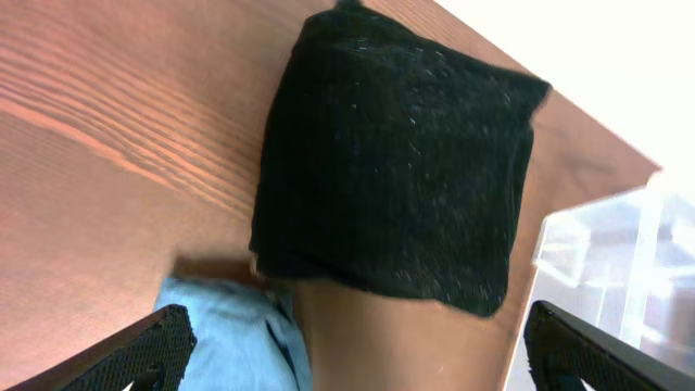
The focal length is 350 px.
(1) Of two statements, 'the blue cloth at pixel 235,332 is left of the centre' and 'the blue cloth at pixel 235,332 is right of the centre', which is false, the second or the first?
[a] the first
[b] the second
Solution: b
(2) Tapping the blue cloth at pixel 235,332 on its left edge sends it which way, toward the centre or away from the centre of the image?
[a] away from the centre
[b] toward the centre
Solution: b
